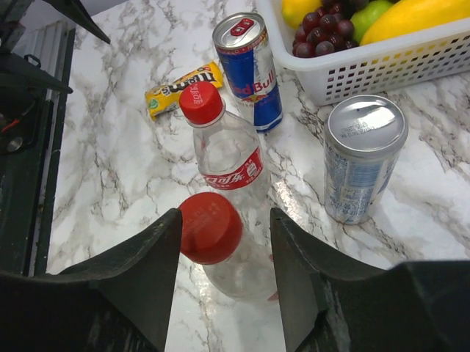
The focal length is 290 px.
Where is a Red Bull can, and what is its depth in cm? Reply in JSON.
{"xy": [250, 70], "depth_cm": 28.3}
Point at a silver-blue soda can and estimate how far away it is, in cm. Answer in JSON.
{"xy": [363, 165], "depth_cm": 18.8}
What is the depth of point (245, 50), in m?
0.263
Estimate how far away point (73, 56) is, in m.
0.598
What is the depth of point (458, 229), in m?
0.264
